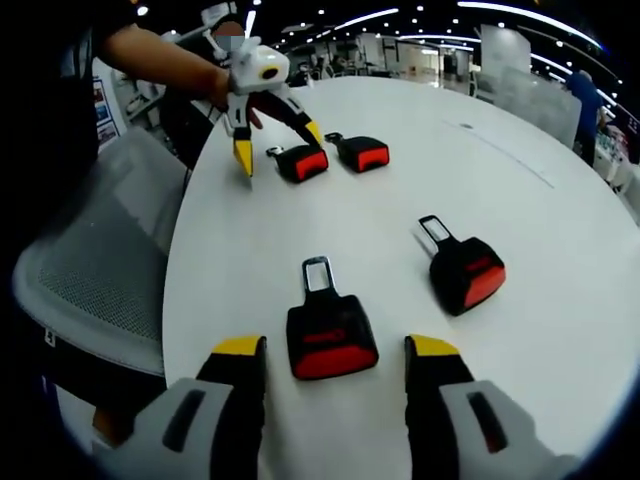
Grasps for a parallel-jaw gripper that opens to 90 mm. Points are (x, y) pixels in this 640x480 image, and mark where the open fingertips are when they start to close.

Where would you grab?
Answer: [[313, 398], [339, 280]]

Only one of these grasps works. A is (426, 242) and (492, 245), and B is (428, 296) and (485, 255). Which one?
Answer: B

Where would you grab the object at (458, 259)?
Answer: [[417, 254], [508, 293]]

